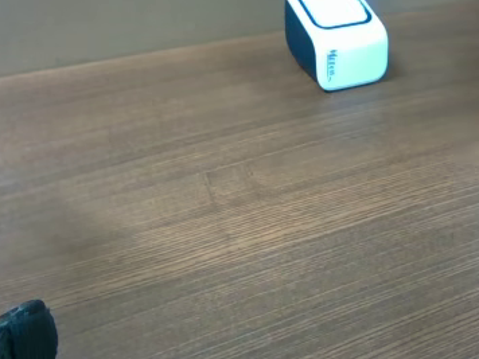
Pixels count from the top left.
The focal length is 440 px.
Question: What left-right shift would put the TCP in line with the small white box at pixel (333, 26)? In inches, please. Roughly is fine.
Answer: right by 2

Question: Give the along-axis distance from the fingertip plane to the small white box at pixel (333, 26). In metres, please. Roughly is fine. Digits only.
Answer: 0.41

